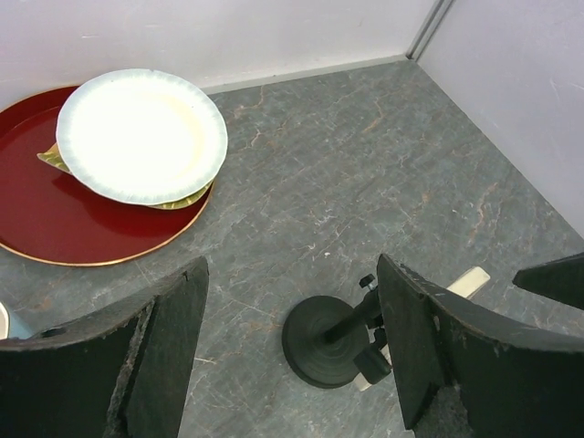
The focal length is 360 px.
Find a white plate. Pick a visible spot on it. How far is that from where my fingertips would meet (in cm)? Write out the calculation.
Where the fingertips would meet: pixel (293, 264), depth: about 14.9 cm
White plate: pixel (142, 136), depth: about 49.6 cm
Forward = object depth - fingertip depth = 49.6 - 14.9 = 34.7 cm
Right of the fingertips: about -21.4 cm
Down from the fingertips: about -13.5 cm
Total distance = sqrt(forward^2 + right^2 + down^2) = sqrt(34.7^2 + (-21.4)^2 + (-13.5)^2) = 42.9 cm
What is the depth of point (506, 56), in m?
0.73
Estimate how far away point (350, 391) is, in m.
0.43
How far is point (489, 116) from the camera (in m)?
0.81
